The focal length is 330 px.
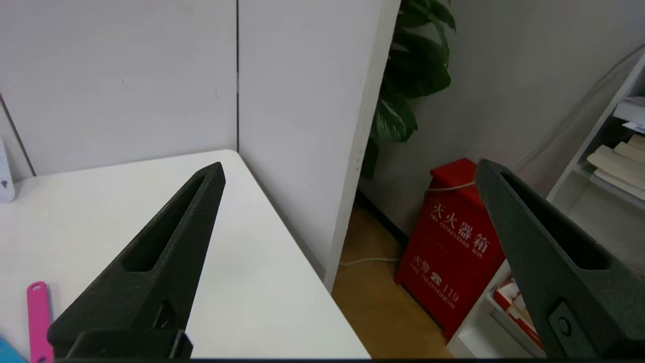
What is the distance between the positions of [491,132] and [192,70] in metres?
0.950

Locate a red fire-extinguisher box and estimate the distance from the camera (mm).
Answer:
(453, 252), 1147 mm

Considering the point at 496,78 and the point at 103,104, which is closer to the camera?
the point at 103,104

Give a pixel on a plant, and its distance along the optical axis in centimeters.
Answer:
[413,76], 83.7 centimeters

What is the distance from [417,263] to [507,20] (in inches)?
35.04

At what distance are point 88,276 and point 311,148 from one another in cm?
38.1

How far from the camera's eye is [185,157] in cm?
74.8

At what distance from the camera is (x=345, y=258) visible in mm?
1536

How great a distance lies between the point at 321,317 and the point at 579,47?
3.113 feet

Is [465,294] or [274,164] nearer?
[274,164]

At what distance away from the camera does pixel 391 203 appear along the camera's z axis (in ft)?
5.342

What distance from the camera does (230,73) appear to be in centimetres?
70.5

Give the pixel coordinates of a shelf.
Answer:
(617, 190)

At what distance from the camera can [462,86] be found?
1.159 m

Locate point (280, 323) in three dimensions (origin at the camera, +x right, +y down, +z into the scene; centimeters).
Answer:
(-6.3, 19.2, 45.8)

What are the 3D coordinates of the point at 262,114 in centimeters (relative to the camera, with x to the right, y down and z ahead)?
(-12.6, -14.4, 66.4)

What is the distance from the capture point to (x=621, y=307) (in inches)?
2.65

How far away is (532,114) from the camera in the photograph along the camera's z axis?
989mm

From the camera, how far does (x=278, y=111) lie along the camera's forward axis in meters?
0.605

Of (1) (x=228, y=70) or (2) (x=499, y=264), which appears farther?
(2) (x=499, y=264)
